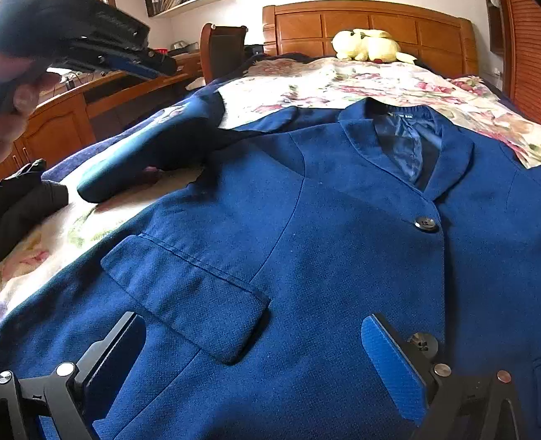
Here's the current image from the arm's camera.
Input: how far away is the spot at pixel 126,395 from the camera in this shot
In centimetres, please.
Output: Around 9.6 centimetres.
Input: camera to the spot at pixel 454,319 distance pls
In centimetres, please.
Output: Its depth is about 10.9 centimetres.
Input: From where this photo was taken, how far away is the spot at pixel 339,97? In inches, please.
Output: Close to 23.9 inches.
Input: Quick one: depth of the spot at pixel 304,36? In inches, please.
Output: Around 52.7 inches.
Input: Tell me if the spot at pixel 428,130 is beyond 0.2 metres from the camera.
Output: Yes.
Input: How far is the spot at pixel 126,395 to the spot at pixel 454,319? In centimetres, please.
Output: Approximately 18.8 centimetres.
